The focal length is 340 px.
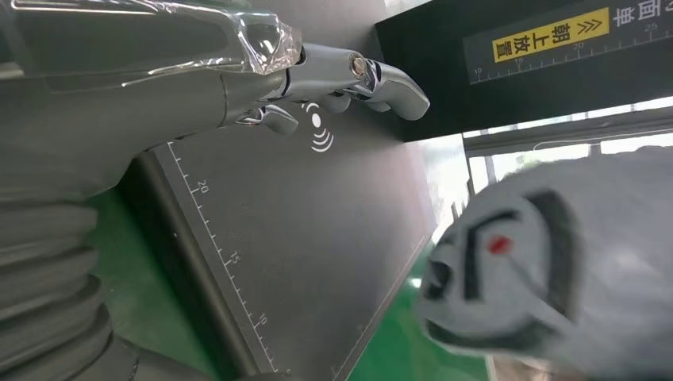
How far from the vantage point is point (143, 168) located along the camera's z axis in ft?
0.60
